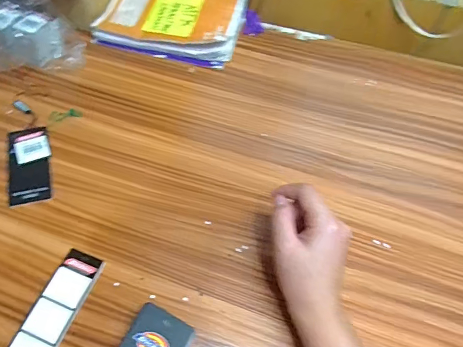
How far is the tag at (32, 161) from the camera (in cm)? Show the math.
Opposite edges: (28, 128), (29, 203)
True size ≈ 8.7 cm
Size in the image = √((29 − 28)² + (203 − 128)²) = 75 px
Focal length ≈ 400 px
Depth = focal length × true size / size in the image = 400 × 8.7 / 75 = 46.4 cm
